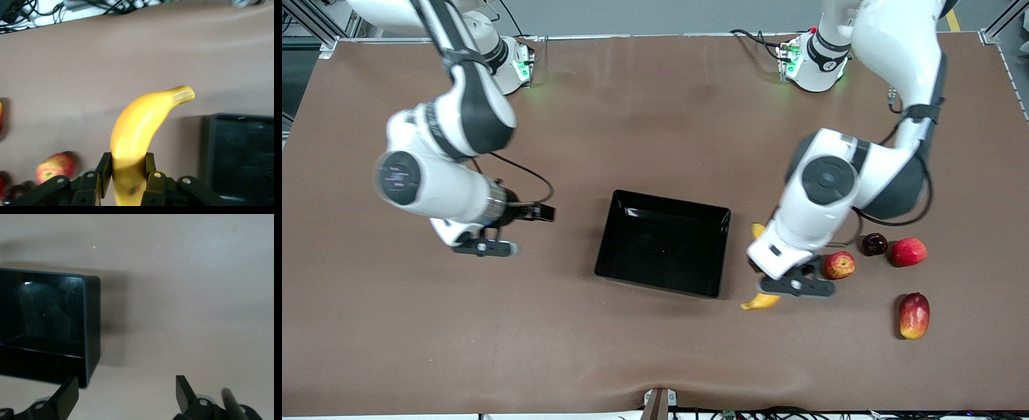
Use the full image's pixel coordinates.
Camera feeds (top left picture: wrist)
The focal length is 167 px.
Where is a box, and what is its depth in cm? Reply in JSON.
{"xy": [239, 150], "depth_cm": 37.1}
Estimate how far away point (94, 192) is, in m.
0.091
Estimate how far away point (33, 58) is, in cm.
43.0
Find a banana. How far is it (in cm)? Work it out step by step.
Pixel: (142, 124)
Opposite edges: (113, 191), (165, 90)
Span in pixels = √((165 - 113)² + (191 - 90)²) = 114 px
Actual span ≈ 10.5 cm
Depth = focal length · actual span / span in pixels = 167 · 10.5 / 114 = 15.4 cm
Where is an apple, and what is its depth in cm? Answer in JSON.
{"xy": [55, 166], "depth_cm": 35.7}
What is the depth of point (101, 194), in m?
0.122
